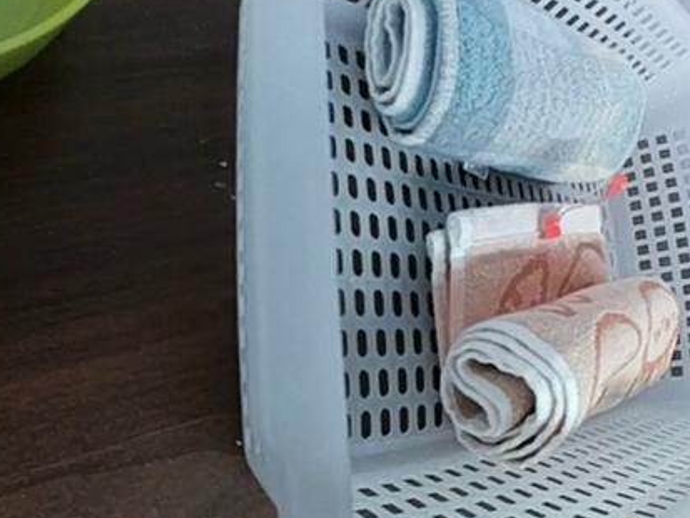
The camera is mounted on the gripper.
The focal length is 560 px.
depth of the white basket @ (x=279, y=179) (inches)	3.8
depth order the grey-blue rolled towel @ (x=505, y=81) vs pixel (x=640, y=144) - farther	pixel (x=640, y=144)
pixel (x=45, y=259) distance to camera (inches)	6.2
pixel (x=378, y=309) range from camera (inches)	8.8
pixel (x=137, y=330)-pixel (x=274, y=376) closer to camera	pixel (x=274, y=376)
measured depth of pixel (x=632, y=248) (inches)	13.6
camera-to-pixel (x=5, y=219) distance (inches)	6.0
